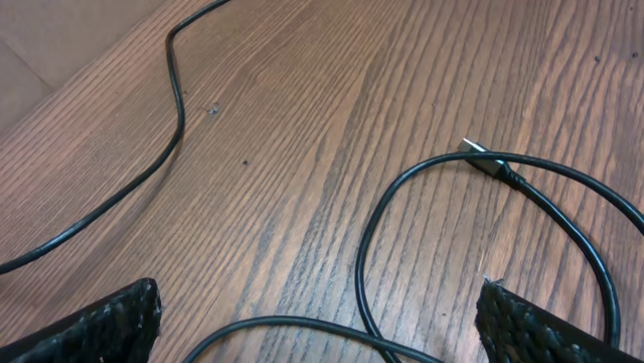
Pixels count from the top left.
pixel of the silvery plug: (x=471, y=149)
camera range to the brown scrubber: Not in frame.
closest to lens, the spot at (x=385, y=296) or the spot at (x=379, y=125): The spot at (x=385, y=296).
